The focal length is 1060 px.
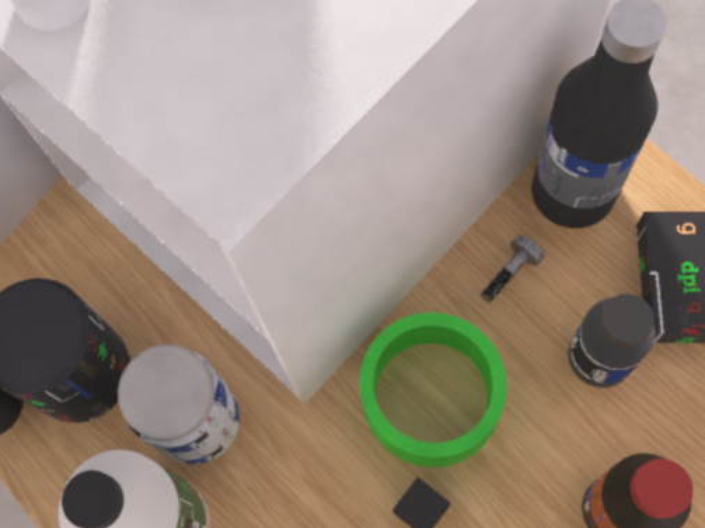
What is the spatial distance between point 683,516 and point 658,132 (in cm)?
124.7

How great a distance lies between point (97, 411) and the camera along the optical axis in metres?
0.719

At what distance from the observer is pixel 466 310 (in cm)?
74.9

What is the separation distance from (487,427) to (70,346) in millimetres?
264

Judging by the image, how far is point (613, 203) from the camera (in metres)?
0.745

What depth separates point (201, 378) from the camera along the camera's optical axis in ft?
2.088

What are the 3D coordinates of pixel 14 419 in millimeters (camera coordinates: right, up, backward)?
(-237, -110, -736)

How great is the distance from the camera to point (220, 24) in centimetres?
45.8

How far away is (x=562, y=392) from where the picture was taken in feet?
2.386

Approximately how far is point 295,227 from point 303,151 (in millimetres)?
44

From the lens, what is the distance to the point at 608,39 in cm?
55.9

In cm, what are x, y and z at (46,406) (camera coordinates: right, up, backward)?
(-19.7, -9.2, -67.6)

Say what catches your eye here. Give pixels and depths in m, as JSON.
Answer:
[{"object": "bottle", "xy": [600, 119], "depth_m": 0.616}, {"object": "box", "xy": [702, 276], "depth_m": 0.718}, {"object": "jar", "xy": [178, 404], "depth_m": 0.632}]

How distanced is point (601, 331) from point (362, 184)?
0.725 feet

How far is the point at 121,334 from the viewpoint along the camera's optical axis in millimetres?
756
